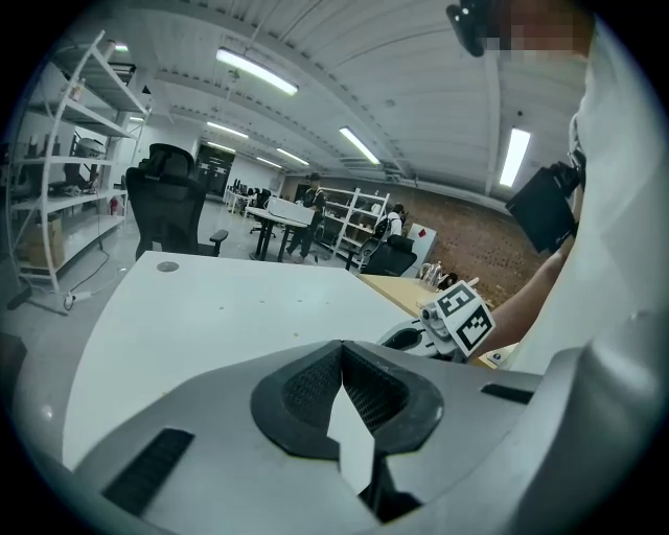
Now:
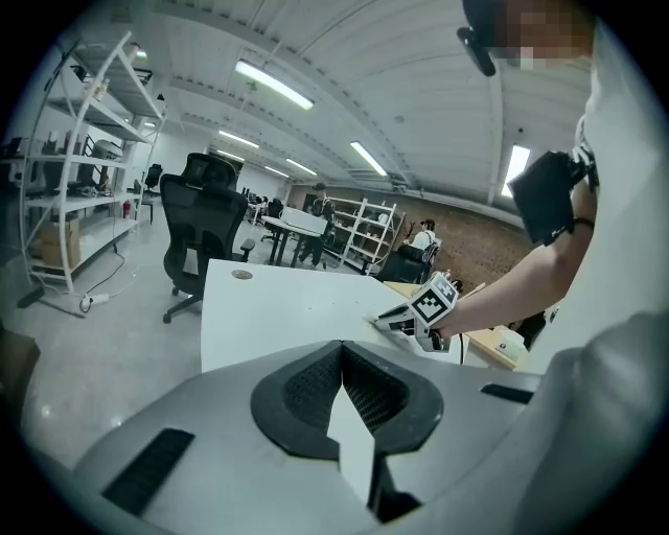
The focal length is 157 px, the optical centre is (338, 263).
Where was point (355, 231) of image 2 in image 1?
[348, 222]
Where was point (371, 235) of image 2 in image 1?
[364, 226]
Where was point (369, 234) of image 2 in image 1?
[362, 225]
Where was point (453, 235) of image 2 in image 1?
[448, 226]
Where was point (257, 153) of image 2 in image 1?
[248, 143]
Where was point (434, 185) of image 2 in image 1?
[429, 174]
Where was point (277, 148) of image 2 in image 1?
[268, 138]
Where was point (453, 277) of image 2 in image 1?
[446, 270]
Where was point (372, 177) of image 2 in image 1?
[365, 165]
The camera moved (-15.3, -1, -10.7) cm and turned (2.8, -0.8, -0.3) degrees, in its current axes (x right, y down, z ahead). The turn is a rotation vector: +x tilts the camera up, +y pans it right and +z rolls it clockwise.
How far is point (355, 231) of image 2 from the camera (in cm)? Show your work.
Same point in image 1: (348, 222)
Lens distortion: small
Without the rotation = (348, 222) rotated by (-2.8, 0.8, 0.3) degrees = (350, 230)
Disparity in x = 350 - 355 = -5 px, too small to triangulate
Estimated depth ≈ 439.2 cm
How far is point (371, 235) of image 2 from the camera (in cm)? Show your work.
Same point in image 1: (364, 226)
Lens distortion: small
Without the rotation = (364, 226) rotated by (-2.8, 0.8, 0.3) degrees = (366, 234)
Disparity in x = 366 - 371 = -5 px, too small to triangulate
Estimated depth ≈ 420.4 cm
